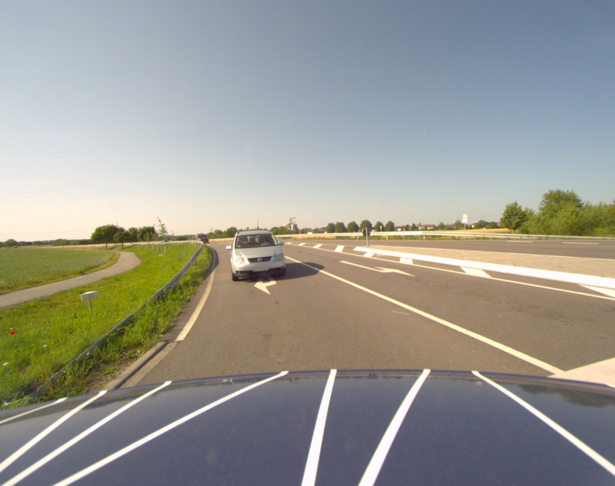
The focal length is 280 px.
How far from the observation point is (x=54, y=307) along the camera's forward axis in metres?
11.1

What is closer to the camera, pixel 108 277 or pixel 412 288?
pixel 412 288

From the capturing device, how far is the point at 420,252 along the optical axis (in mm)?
13382

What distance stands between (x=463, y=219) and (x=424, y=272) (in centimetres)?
2787

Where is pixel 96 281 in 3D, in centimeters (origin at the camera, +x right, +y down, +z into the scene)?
(-1361, 248, 1962)

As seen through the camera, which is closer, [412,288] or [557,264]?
[412,288]

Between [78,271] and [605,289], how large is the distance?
33634 millimetres

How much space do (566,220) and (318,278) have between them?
32.1m

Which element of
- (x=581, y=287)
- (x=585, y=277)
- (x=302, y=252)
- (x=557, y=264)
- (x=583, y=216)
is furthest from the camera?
(x=583, y=216)

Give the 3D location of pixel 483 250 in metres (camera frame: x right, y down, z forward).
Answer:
(9.32, 0.41, 13.69)

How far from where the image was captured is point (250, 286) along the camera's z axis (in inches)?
350

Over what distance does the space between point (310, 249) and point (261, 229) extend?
4765 cm

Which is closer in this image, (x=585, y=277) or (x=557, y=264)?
(x=585, y=277)

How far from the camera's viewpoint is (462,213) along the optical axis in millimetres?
32117

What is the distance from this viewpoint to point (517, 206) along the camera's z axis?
3090cm

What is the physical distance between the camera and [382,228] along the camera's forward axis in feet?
86.3

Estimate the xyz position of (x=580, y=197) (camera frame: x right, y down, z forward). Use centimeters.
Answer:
(5538, -911, 5009)

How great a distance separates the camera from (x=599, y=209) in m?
28.5

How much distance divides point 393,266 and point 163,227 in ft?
143

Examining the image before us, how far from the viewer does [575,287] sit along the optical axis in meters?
5.72

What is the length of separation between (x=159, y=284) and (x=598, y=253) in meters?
17.6

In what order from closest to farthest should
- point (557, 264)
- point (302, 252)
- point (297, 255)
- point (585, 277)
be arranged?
point (585, 277) < point (557, 264) < point (297, 255) < point (302, 252)

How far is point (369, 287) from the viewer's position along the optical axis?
7.51 m
